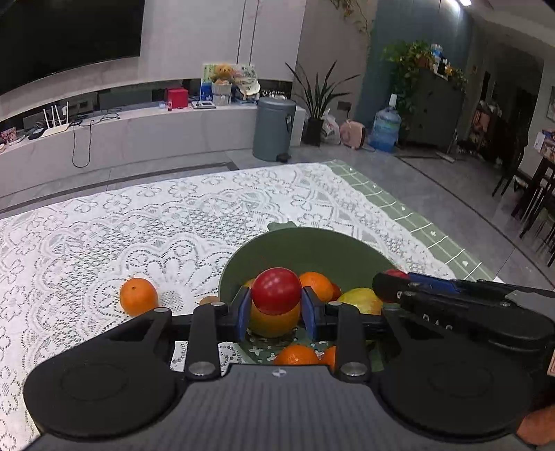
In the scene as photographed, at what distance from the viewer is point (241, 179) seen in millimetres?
557

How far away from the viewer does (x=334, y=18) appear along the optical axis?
5.285 feet

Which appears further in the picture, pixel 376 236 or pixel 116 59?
pixel 116 59

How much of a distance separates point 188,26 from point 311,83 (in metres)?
1.100

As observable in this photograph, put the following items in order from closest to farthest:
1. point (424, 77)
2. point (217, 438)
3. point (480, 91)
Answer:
point (217, 438), point (424, 77), point (480, 91)

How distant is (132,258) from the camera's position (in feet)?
1.098

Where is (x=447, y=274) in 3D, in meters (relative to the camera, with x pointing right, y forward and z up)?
(0.307, 0.394, -0.078)

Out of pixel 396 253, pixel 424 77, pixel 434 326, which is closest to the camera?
pixel 434 326

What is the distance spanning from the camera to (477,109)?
3356 millimetres

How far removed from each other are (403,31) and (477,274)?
2768 mm

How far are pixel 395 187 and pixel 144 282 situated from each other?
1.773m

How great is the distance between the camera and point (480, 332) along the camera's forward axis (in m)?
0.071

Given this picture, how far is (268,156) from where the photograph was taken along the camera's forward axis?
5.530ft

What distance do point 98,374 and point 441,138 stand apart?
12.080ft

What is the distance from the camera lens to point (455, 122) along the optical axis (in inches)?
106.18

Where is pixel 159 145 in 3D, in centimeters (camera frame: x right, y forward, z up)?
(-76.2, 147.1, 55.3)

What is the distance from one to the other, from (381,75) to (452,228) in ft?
5.650

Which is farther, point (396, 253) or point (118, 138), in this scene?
point (118, 138)

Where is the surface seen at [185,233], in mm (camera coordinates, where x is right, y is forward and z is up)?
(-149, 395, -3)

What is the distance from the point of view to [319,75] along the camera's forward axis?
75.17 inches

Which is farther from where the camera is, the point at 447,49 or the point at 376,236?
the point at 447,49

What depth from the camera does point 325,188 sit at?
569mm

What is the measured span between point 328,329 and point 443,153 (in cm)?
367.5
